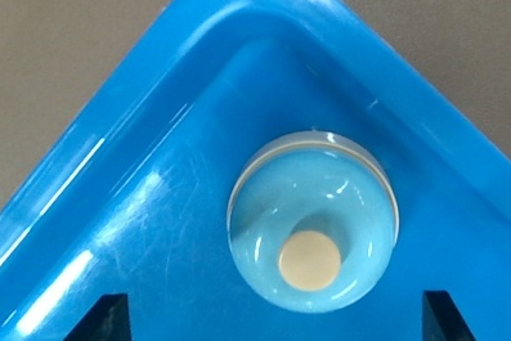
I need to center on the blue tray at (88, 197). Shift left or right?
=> Left
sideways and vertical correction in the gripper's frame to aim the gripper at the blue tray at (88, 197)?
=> Left 0.068 m; up 0.030 m
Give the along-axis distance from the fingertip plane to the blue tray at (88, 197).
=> Approximately 0.019 m
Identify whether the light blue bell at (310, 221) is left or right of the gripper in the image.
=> Right
